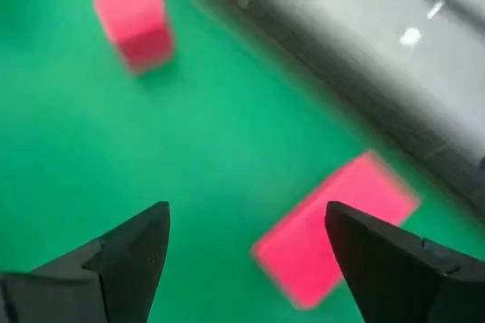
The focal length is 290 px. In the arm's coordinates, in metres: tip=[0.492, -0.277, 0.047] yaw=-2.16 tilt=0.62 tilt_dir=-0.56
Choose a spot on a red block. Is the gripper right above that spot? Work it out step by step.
Red block: at (133, 18)
Where the gripper would land: (242, 218)
Gap right in the picture ≈ -0.053 m
Gap up in the picture ≈ 0.093 m
Picture right, in the arm's axes = (cos(yaw), sin(yaw)) = (cos(-2.16), sin(-2.16)) = (-0.556, -0.831)
Picture up, in the arm's axes = (-sin(yaw), cos(yaw)) = (0.831, -0.556)
Move = gap right * picture right + gap up * picture up = -0.053 * (-0.556, -0.831) + 0.093 * (0.831, -0.556) = (0.107, -0.008) m
Target = tip + move = (0.492, -0.277) + (0.107, -0.008) = (0.599, -0.285) m
Distance to move = sqrt(0.107^2 + (-0.008)^2) = 0.107 m
Lined up (within 0.02 m)? 0.107 >= 0.02, so no
